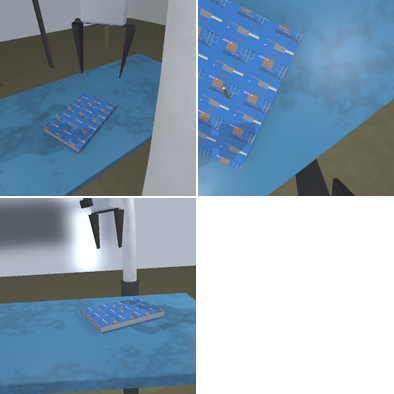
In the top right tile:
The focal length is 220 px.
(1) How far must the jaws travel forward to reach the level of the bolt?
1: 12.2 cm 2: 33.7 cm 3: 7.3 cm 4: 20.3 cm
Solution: 4
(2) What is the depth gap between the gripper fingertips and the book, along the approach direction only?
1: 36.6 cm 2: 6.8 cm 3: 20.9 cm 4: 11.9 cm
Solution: 3
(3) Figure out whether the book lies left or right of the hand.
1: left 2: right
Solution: 1
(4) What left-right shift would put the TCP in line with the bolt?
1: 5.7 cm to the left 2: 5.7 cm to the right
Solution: 1
